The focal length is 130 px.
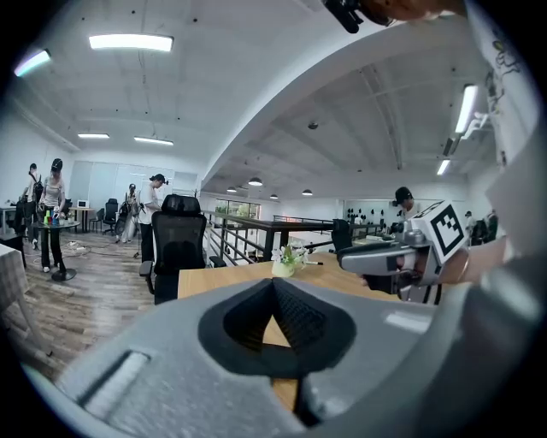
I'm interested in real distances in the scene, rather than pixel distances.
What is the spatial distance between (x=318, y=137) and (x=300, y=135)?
54.3 cm

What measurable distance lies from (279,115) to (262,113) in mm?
178

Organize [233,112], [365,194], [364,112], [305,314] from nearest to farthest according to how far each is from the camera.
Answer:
1. [305,314]
2. [364,112]
3. [233,112]
4. [365,194]

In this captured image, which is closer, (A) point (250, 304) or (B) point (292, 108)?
(A) point (250, 304)

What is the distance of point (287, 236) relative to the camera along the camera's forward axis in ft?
3.51

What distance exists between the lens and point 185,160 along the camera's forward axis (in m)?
3.95

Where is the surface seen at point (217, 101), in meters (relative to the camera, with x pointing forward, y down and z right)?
(2.278, -2.662, -1.286)

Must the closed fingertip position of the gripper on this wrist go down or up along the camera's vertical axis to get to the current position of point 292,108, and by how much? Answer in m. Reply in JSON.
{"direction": "up", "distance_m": 2.516}

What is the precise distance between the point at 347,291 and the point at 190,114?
14.990ft

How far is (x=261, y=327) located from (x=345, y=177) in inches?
260.97

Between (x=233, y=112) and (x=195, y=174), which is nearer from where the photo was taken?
(x=233, y=112)

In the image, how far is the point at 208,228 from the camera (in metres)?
2.15

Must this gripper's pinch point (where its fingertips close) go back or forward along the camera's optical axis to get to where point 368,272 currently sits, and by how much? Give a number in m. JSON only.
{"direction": "forward", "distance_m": 0.019}

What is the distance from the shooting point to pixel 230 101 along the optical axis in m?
2.30

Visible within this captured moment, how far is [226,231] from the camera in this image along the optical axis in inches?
72.59

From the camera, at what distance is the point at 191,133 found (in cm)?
342.9

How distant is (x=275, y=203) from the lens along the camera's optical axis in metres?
7.96

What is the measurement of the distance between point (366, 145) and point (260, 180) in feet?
12.52

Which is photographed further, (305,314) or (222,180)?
(222,180)

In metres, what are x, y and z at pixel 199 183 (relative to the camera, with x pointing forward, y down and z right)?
(4.453, -1.212, -2.787)

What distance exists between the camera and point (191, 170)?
4182 millimetres

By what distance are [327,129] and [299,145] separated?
1171 mm

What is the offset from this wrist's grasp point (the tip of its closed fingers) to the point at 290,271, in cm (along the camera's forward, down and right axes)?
(51.3, 23.6, 8.2)

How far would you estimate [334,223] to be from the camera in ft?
4.39

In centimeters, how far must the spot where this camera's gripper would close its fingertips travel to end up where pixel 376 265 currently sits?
11.8

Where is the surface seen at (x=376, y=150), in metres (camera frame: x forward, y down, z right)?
(3.291, -2.117, 3.416)

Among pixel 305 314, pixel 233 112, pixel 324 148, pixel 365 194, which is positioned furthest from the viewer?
pixel 365 194
